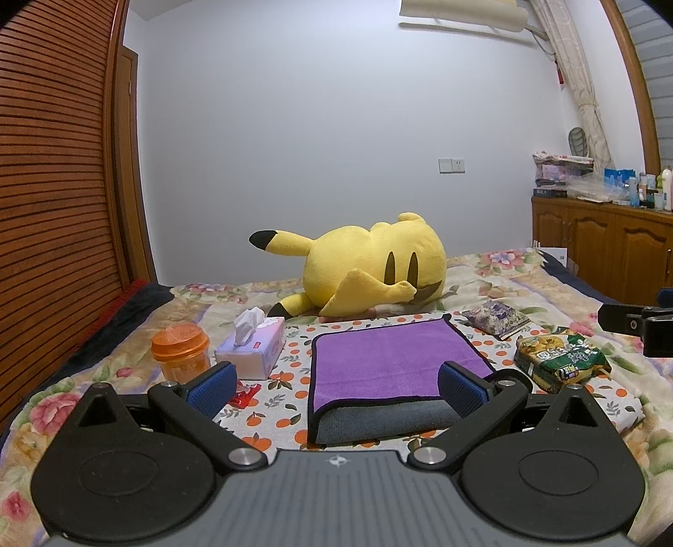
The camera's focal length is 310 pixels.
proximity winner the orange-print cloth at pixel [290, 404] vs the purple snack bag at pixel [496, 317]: orange-print cloth
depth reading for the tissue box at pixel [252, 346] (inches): 19.9
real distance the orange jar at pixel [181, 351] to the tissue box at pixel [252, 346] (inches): 6.5
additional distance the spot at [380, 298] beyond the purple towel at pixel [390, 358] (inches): 8.0
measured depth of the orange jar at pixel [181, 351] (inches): 13.8
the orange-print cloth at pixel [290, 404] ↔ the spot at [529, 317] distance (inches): 22.8
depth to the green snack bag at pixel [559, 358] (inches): 15.2
